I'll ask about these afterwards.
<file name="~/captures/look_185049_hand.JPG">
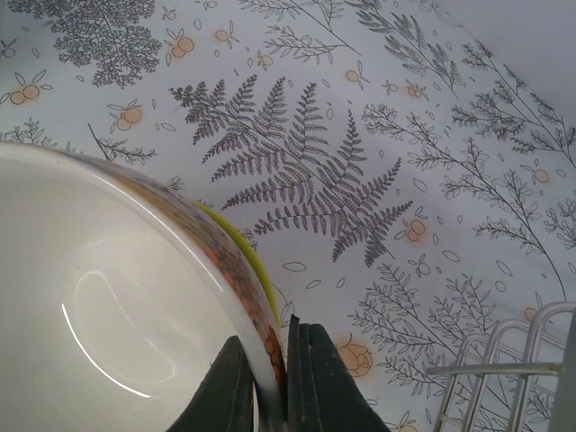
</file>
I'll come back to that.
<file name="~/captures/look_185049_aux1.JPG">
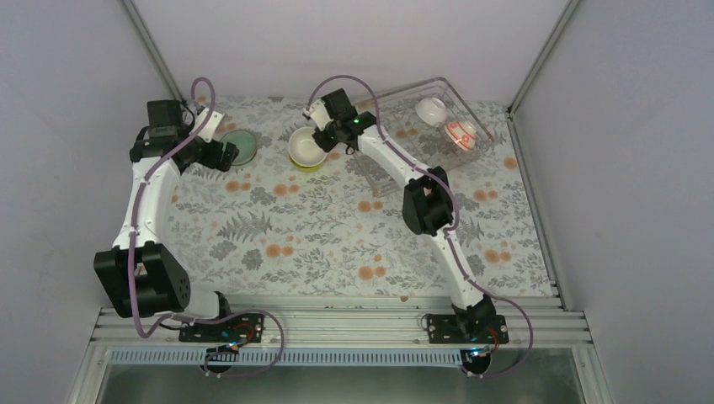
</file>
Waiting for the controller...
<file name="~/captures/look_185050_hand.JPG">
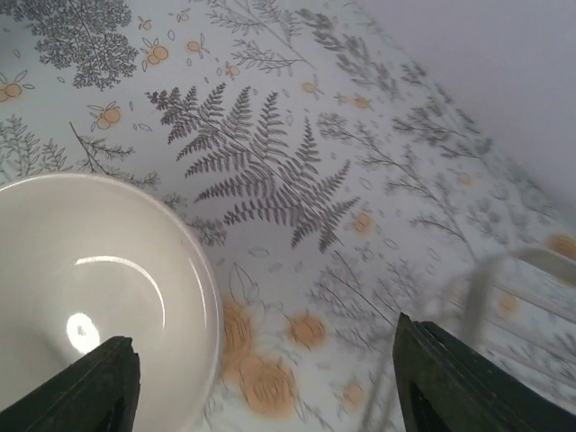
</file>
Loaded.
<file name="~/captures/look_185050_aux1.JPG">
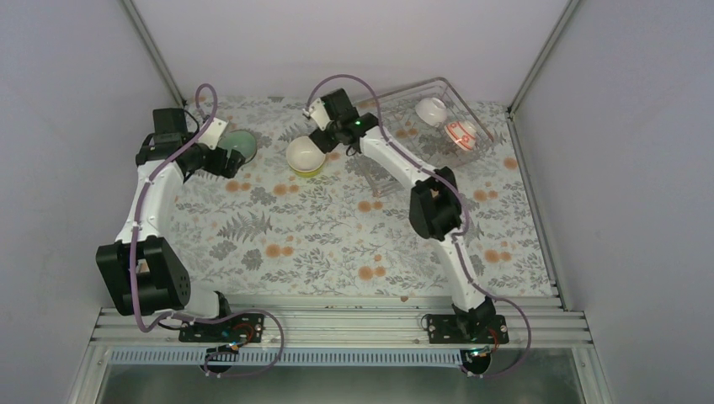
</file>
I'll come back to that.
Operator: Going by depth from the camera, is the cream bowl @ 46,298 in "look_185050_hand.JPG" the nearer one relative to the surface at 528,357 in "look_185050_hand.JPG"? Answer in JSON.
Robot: {"value": true}
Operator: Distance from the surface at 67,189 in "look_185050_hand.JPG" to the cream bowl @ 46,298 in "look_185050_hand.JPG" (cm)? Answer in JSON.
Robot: {"value_cm": 7.3}
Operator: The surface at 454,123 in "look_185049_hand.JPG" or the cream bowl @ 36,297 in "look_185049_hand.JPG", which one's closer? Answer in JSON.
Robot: {"value": "cream bowl @ 36,297 in \"look_185049_hand.JPG\""}
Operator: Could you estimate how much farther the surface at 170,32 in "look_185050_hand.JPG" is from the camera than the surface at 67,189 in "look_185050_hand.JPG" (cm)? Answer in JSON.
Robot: {"value_cm": 13.0}
